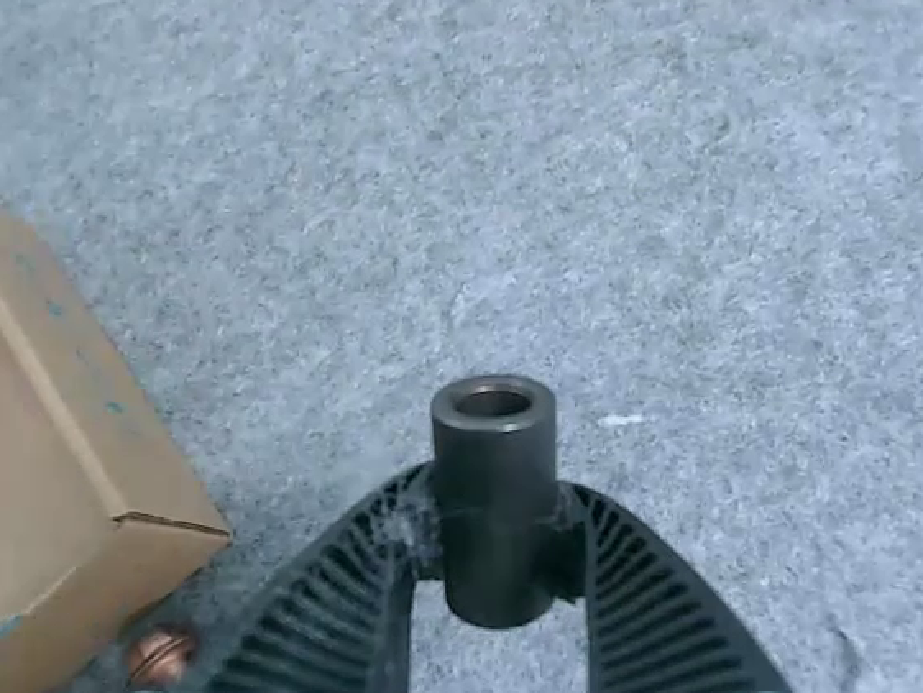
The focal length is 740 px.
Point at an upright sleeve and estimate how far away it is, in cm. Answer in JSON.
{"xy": [491, 447], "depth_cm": 10.5}
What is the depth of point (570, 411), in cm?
22.8
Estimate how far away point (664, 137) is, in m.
0.256
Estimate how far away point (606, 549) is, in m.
0.107
